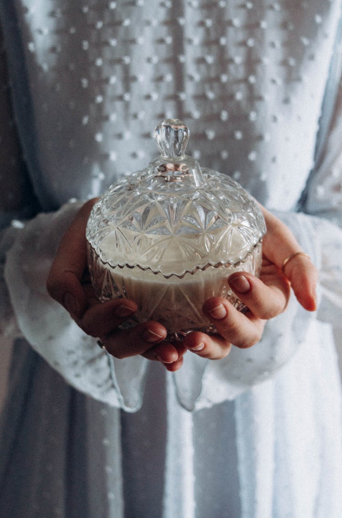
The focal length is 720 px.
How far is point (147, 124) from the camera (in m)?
0.572
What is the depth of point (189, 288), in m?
0.396
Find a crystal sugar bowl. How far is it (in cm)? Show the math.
Location: (173, 237)
Endpoints: (149, 319), (187, 128)
Size in the image = √((187 - 149)² + (319 - 128)²) = 195 px
Actual size ≈ 11.3 cm
Depth = focal length · actual size / size in the image = 720 · 11.3 / 195 = 41.7 cm
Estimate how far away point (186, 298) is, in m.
0.399
